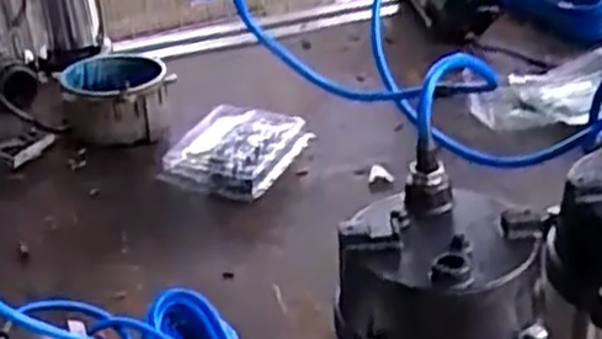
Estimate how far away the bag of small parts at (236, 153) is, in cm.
110.5
